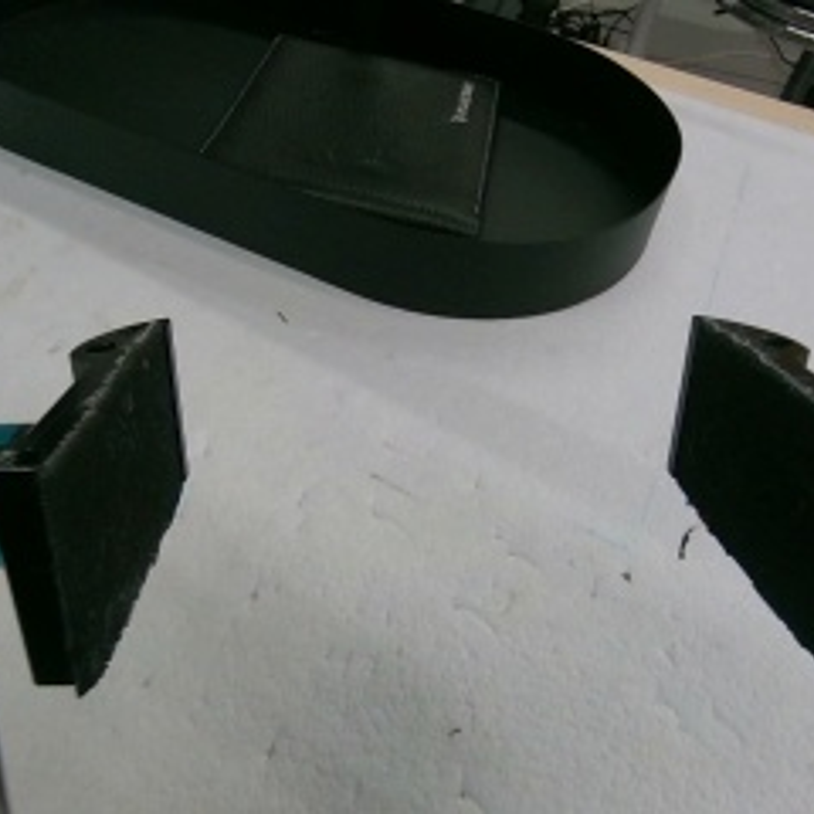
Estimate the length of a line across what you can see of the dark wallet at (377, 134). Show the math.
Real span ≈ 9.4 cm
Edges: (235, 104), (487, 158)
Span in pixels = √((487 - 235)² + (158 - 104)²) = 258 px
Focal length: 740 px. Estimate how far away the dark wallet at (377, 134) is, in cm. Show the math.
Distance = focal length · real span / span in pixels = 740 · 9.4 / 258 = 27.0 cm
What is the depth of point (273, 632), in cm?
15.8
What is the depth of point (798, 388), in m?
0.087
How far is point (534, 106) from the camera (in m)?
0.310
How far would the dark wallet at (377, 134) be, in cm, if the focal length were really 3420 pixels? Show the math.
Distance = focal length · real span / span in pixels = 3420 · 9.4 / 258 = 124.6 cm
